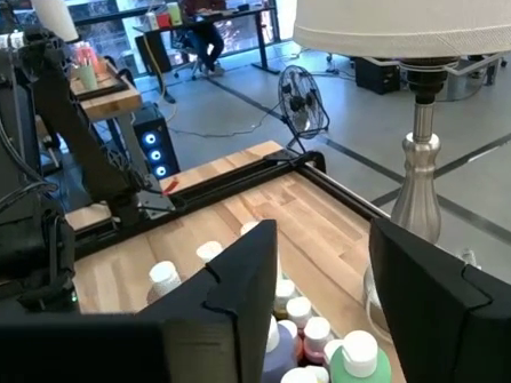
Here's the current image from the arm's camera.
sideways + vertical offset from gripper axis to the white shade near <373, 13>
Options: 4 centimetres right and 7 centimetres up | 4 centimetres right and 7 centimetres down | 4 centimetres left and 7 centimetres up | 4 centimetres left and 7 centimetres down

4 centimetres right and 7 centimetres up

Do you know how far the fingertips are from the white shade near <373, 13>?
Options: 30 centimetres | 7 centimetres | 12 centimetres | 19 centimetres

19 centimetres

